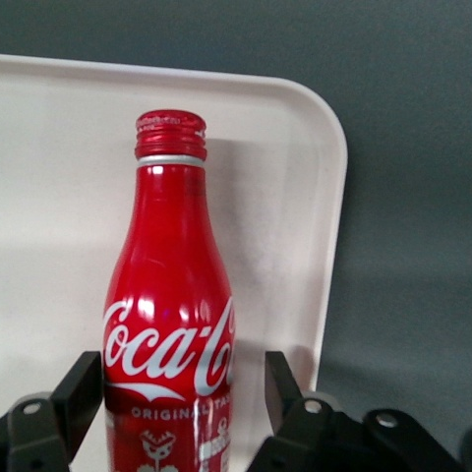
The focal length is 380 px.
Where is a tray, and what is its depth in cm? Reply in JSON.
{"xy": [11, 164], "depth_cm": 18.9}
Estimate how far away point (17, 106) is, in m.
0.188
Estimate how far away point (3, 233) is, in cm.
18.9
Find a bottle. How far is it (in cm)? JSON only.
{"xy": [170, 314], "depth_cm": 12.5}
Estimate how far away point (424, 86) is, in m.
0.172
